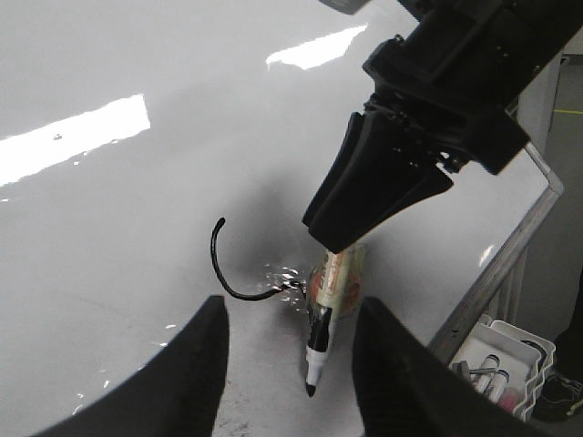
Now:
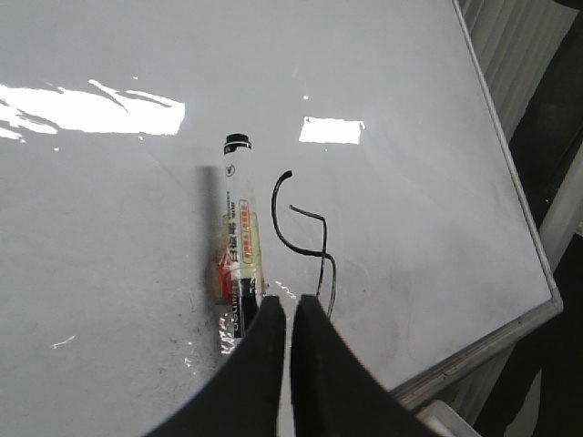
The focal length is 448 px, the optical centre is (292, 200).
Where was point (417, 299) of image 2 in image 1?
[403, 271]
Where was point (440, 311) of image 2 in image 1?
[431, 269]
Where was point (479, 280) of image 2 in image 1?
[465, 211]
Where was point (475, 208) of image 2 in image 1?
hidden
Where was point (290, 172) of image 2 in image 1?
[219, 220]
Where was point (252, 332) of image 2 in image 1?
on the gripper
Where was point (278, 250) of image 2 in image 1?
[234, 312]
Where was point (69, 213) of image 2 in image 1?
out of view
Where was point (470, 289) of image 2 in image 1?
[457, 226]
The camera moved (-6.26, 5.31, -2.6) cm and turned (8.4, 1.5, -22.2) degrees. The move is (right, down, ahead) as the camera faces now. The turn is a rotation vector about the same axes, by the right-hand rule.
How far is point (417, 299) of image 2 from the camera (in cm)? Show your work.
In image 1: (403, 271)
Lens distortion: small
Corrected for the turn = (403, 271) rotated by (-8.4, -1.5, 22.2) degrees = (346, 375)
Parallax in y = 375 - 299 = 76 px
Pixels from centre = 375 - 200 = 175 px
Depth = (focal length * move down - pixels from centre * move ahead) / parallax = (448 * 5.31 - 175 * (-2.6)) / 76 = (2378.88 - (-455)) / 76 = 2833.88 / 76 = 37.3 cm
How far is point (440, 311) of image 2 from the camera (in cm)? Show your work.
In image 1: (431, 269)
Lens distortion: small
Corrected for the turn = (431, 269) rotated by (-8.4, -1.5, 22.2) degrees = (374, 384)
Parallax in y = 384 - 311 = 73 px
Pixels from centre = 384 - 200 = 184 px
Depth = (focal length * move down - pixels from centre * move ahead) / parallax = (448 * 5.31 - 184 * (-2.6)) / 73 = (2378.88 - (-478.4)) / 73 = 2857.28 / 73 = 39.1 cm
